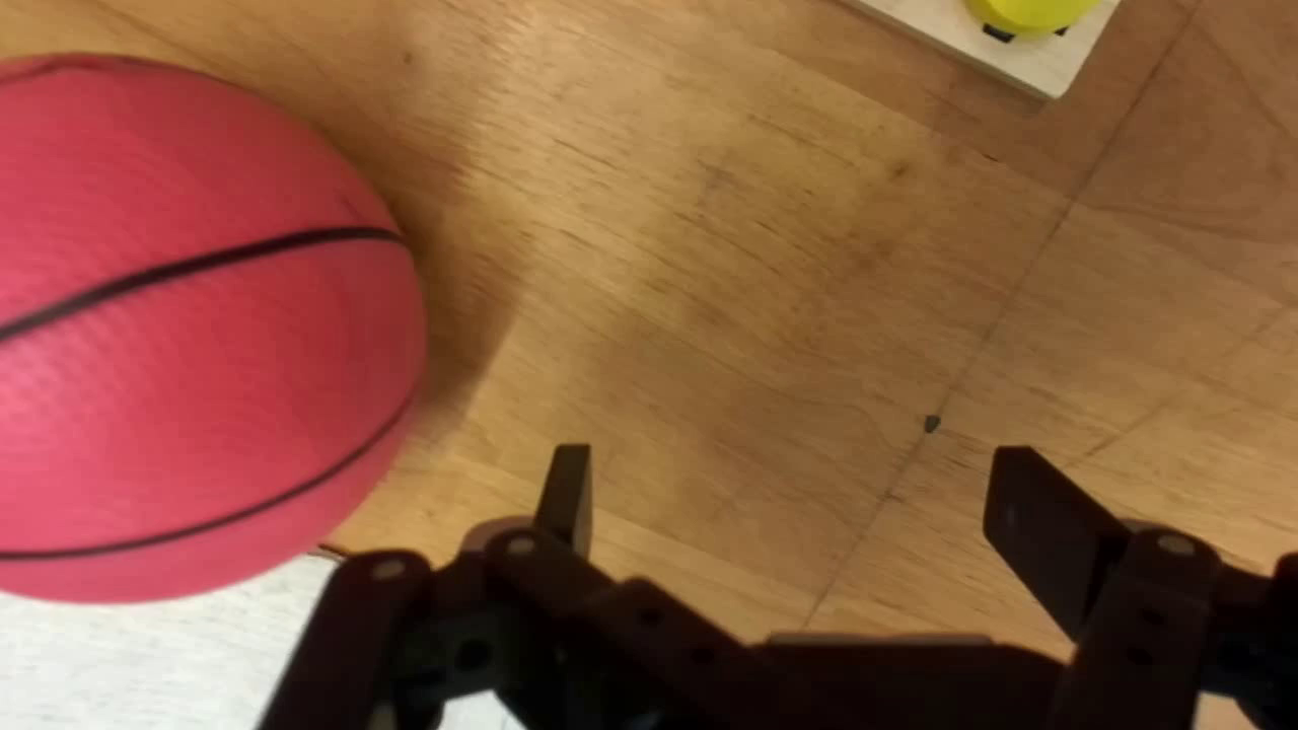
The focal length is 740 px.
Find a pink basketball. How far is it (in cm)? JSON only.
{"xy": [214, 312], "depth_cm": 13.9}
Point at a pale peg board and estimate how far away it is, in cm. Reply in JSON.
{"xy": [1038, 62], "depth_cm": 19.2}
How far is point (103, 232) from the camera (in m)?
0.129
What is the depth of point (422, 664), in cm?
11.0
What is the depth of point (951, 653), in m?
0.094
